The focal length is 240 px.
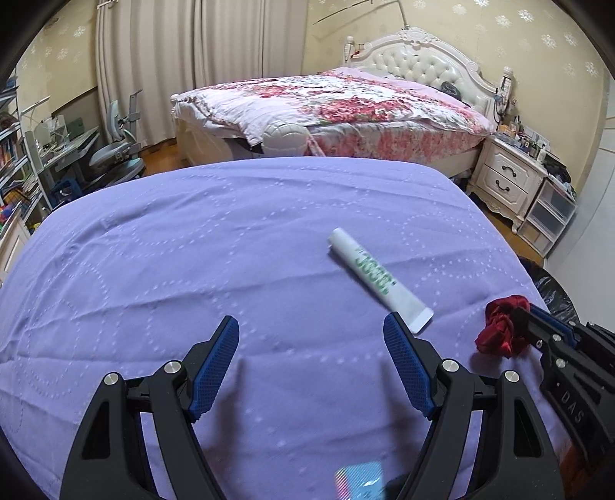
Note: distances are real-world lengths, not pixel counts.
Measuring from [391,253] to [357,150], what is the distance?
51.3 cm

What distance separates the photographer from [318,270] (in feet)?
0.56

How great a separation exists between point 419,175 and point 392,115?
50.2cm

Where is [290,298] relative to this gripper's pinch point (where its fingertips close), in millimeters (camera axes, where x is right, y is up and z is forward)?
(-13, 8, 23)

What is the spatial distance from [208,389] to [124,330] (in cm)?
10.9

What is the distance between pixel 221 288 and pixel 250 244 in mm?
46

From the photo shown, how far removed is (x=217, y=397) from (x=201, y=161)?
1426mm

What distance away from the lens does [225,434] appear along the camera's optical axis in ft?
0.30

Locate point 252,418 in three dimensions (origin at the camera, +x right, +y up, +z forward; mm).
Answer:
(-31, -83, 100)

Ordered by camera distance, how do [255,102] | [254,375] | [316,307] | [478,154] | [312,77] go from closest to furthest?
[254,375] → [316,307] → [255,102] → [478,154] → [312,77]

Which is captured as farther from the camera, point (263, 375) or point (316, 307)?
point (316, 307)

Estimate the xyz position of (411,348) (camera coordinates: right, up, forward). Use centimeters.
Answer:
(4.0, -3.6, 8.3)

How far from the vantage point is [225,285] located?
0.16 m

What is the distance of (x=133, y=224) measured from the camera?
20.2cm

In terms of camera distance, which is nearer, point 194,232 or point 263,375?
point 263,375

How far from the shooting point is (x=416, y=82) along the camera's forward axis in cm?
158.7

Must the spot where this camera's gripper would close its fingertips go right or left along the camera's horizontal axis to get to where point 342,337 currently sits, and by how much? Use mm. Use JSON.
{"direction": "right", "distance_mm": 19}

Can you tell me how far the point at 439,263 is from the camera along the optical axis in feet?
0.59

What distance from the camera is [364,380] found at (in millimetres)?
117

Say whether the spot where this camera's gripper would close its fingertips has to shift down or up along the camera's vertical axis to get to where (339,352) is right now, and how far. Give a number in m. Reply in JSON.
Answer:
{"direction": "down", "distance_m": 0.020}

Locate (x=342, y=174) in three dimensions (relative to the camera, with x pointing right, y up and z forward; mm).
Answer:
(38, 101, 271)

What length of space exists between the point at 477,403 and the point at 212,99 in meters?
1.07

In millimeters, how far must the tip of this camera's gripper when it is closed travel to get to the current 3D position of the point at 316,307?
19

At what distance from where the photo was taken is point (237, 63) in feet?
6.18

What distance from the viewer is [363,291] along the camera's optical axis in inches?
6.26

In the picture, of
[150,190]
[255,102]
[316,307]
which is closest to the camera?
[316,307]
